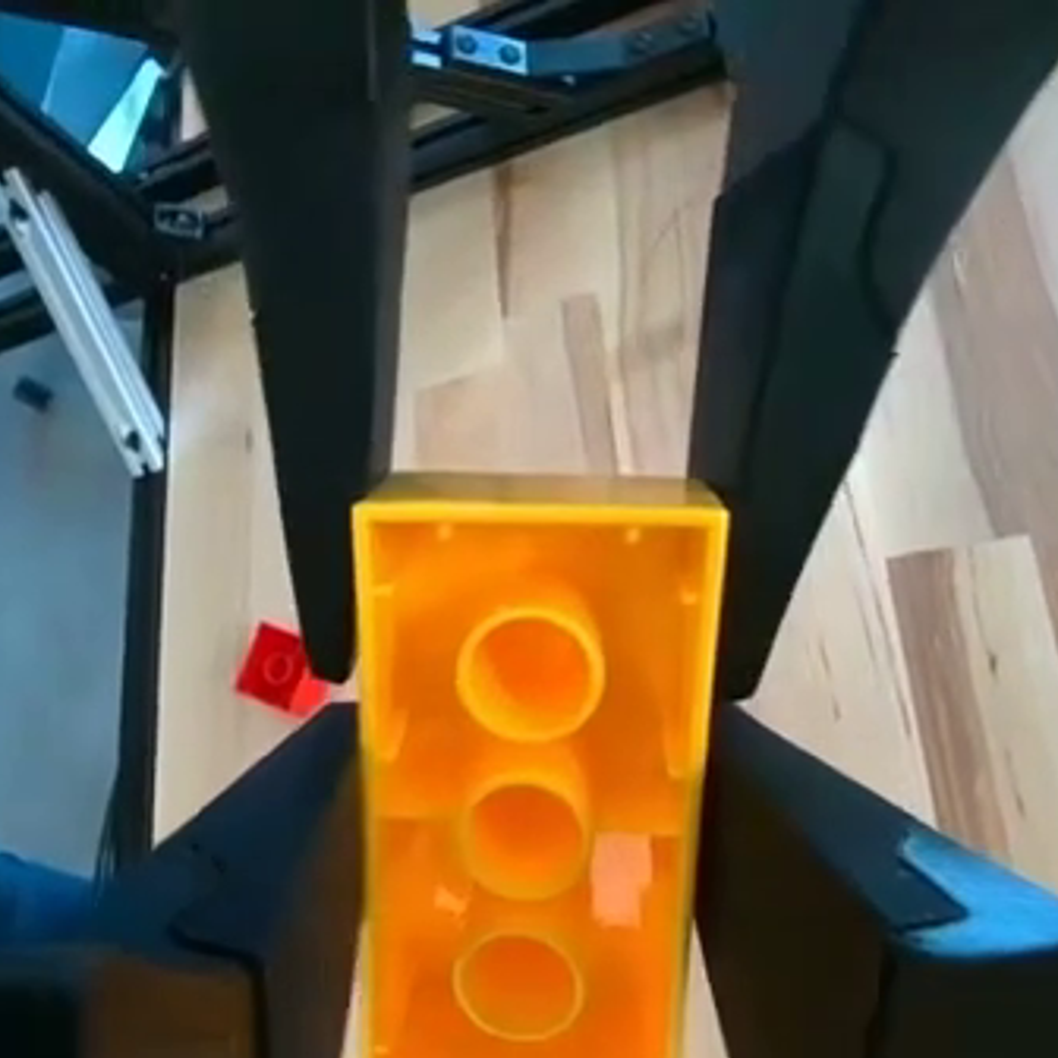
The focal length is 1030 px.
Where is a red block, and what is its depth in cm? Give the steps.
Position in the image: (278, 681)
Edges: (245, 654), (324, 686)
Size in pixels = sqrt((324 - 245)^2 + (686 - 654)^2) = 85 px
Real size: about 3.7 cm
Distance = focal length * real size / size in pixels = 1030 * 3.7 / 85 = 44.8 cm
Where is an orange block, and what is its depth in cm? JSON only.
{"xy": [536, 577], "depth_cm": 9.2}
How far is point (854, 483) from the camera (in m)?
0.359
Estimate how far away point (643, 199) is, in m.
0.432
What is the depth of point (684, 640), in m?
0.091
